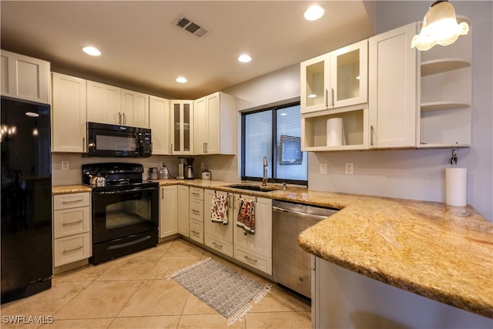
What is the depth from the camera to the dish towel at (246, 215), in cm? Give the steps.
Opposite edges: (245, 198), (245, 231)
Actual size parallel to the image plane ~ 35.4 cm
Size in pixels = 231 - 198 = 33 px
Focal length ~ 210 px
Distance = focal length * actual size / size in pixels = 210 * 35.4 / 33 = 225.3 cm
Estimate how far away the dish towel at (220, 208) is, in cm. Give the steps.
Opposite edges: (219, 194), (218, 222)
Actual size parallel to the image plane ~ 34.5 cm
Size in pixels = sqrt((219 - 218)**2 + (222 - 194)**2) = 28 px
Distance = focal length * actual size / size in pixels = 210 * 34.5 / 28 = 258.8 cm
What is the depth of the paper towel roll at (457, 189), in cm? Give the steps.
Opposite edges: (456, 167), (455, 206)
Actual size parallel to the image plane ~ 28.4 cm
Size in pixels = sqrt((456 - 455)**2 + (206 - 167)**2) = 39 px
Distance = focal length * actual size / size in pixels = 210 * 28.4 / 39 = 152.9 cm
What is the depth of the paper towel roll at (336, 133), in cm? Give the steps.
Opposite edges: (336, 117), (336, 146)
Actual size parallel to the image plane ~ 28.8 cm
Size in pixels = 146 - 117 = 29 px
Distance = focal length * actual size / size in pixels = 210 * 28.8 / 29 = 208.6 cm
